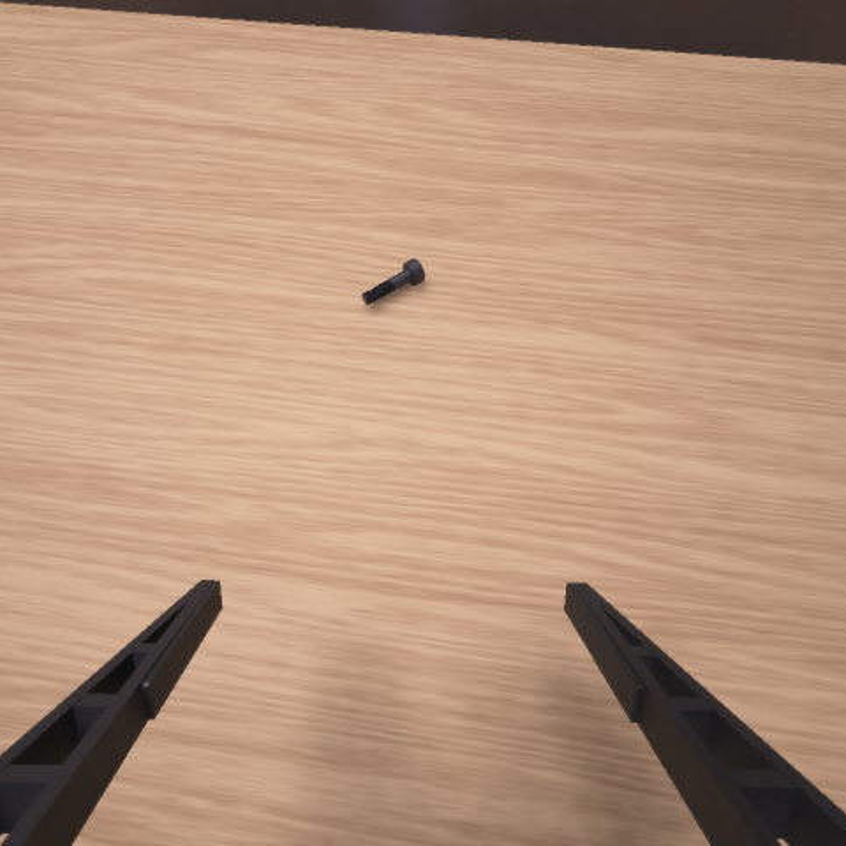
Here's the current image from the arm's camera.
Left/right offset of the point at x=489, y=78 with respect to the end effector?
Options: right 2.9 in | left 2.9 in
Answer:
right 2.9 in
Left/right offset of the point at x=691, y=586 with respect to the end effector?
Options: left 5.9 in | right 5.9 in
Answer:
right 5.9 in
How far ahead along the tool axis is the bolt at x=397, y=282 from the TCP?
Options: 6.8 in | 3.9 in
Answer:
6.8 in
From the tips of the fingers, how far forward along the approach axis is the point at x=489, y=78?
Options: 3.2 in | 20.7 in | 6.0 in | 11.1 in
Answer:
11.1 in
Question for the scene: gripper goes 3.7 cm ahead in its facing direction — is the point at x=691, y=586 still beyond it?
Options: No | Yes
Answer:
Yes
